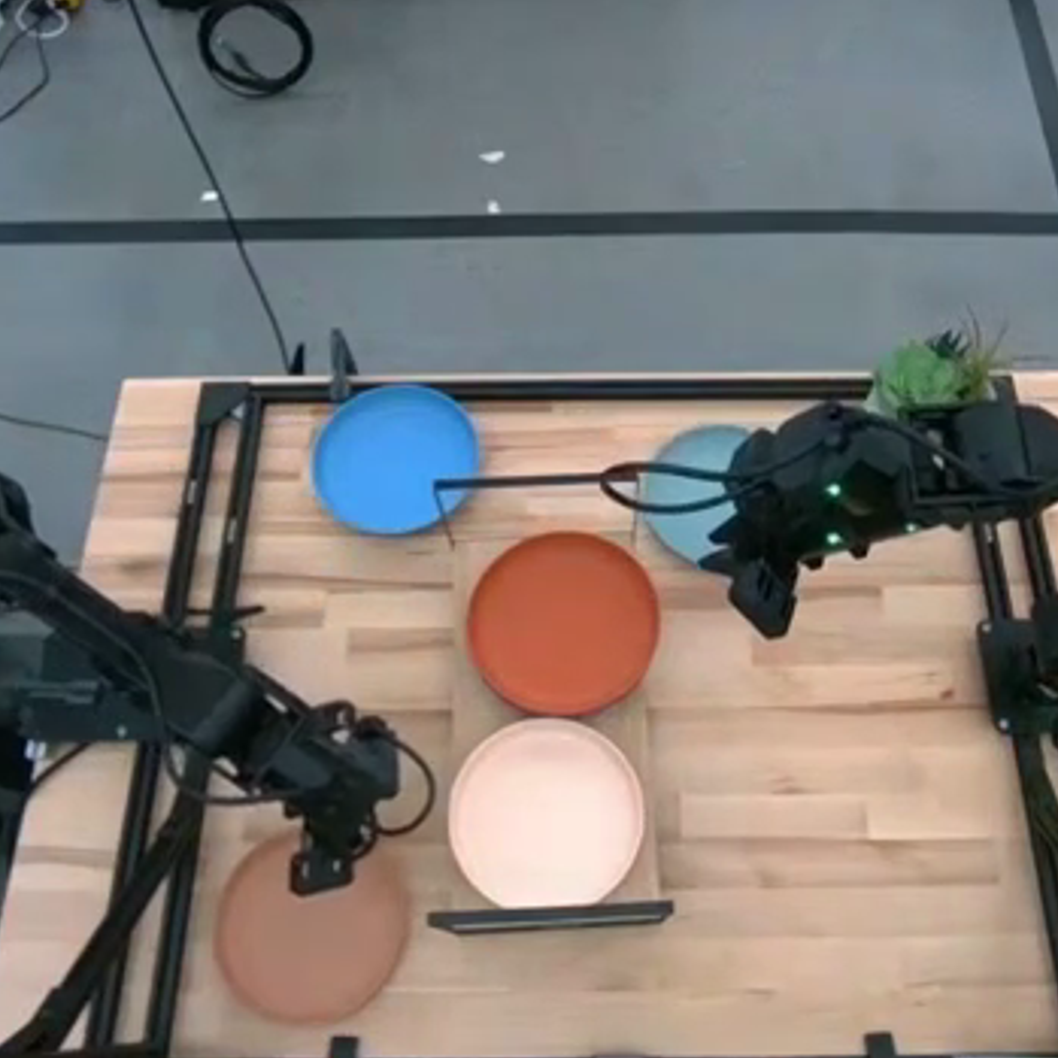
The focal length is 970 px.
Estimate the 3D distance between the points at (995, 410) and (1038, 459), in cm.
4.1
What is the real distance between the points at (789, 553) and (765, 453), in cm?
8.3
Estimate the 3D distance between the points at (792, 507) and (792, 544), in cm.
3.6
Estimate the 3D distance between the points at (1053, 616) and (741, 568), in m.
0.382
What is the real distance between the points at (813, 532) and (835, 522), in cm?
2.0
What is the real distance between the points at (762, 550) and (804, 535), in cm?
3.4
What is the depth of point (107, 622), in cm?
70.8
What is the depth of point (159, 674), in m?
0.726
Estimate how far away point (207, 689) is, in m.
0.739
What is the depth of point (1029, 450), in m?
0.620
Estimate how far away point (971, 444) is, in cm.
62.6
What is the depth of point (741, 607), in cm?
70.2
